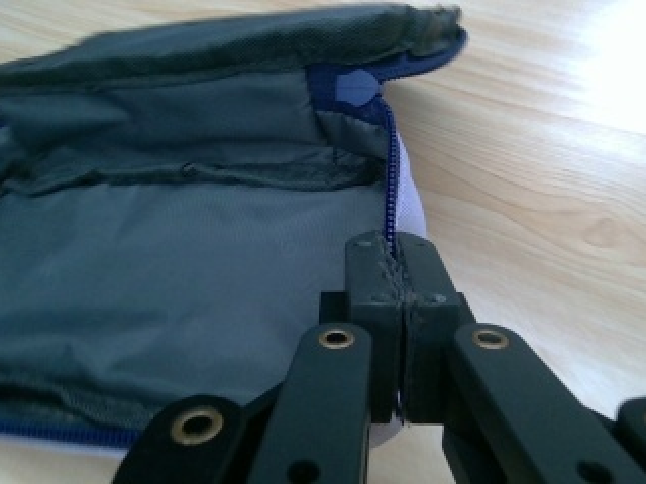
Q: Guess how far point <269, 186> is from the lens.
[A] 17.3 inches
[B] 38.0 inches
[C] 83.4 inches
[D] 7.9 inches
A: [D] 7.9 inches
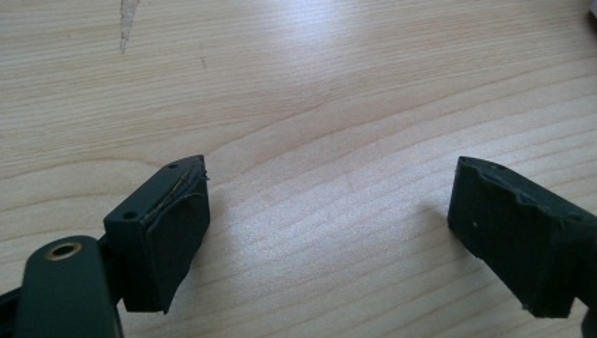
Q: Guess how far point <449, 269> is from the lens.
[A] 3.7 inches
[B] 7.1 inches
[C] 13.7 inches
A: [A] 3.7 inches
